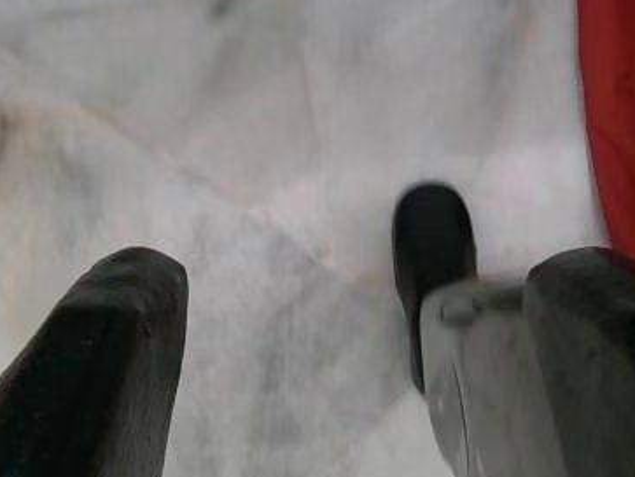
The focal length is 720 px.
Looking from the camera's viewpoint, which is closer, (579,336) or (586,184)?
(579,336)

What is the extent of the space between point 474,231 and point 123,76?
13.74 inches

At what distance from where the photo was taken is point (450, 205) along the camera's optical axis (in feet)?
2.006

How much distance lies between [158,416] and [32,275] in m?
0.634

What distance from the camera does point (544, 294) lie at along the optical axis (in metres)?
0.095

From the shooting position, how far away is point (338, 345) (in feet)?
2.100

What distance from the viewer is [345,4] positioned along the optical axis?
630 mm

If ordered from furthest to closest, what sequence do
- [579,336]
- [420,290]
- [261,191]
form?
[261,191] → [420,290] → [579,336]

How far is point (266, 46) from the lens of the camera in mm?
637

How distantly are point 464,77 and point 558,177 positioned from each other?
0.120m

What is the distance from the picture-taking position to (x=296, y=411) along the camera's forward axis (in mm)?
645

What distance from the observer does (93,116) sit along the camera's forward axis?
0.654 meters

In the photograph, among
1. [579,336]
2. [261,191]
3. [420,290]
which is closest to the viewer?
[579,336]

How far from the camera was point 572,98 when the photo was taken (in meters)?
0.618

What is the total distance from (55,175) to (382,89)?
31.3 cm

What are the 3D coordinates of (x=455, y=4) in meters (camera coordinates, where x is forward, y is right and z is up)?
(0.623, 0.121, 0.205)

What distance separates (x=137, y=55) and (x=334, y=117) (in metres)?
0.191

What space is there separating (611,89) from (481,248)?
170 mm

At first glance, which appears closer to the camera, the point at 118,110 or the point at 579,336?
the point at 579,336

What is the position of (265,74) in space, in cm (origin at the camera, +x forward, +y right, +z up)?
(63.8, -4.8, 14.7)

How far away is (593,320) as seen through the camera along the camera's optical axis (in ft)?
0.264

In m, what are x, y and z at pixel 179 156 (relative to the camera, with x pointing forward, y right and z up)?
(0.647, -0.127, 0.075)
